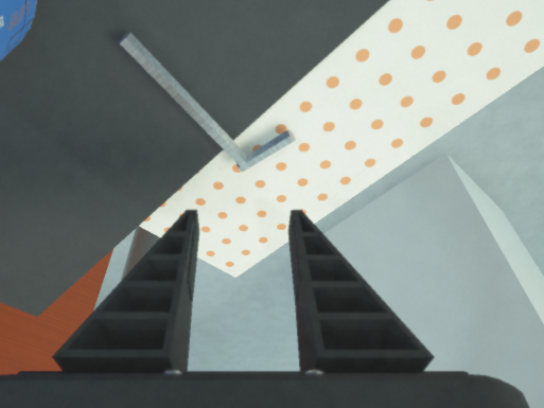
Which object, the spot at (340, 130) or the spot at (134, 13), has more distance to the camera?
Between the spot at (340, 130) and the spot at (134, 13), the object deeper in the scene is the spot at (340, 130).
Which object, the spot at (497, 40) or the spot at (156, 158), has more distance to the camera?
Between the spot at (497, 40) and the spot at (156, 158), the object deeper in the scene is the spot at (156, 158).
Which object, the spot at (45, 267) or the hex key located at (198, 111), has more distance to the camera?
Between the spot at (45, 267) and the hex key located at (198, 111), the object deeper in the scene is the spot at (45, 267).
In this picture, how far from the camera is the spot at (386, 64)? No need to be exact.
Looking through the camera, the spot at (386, 64) is about 16 centimeters away.
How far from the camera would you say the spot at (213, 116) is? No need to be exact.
The spot at (213, 116) sits 17 centimeters from the camera.
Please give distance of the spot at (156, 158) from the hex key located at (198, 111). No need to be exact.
Straight-line distance, the spot at (156, 158) to the hex key located at (198, 111): 4 centimeters.
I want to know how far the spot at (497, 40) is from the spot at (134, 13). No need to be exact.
In the real scene, the spot at (497, 40) and the spot at (134, 13) are separated by 13 centimeters, point to point.
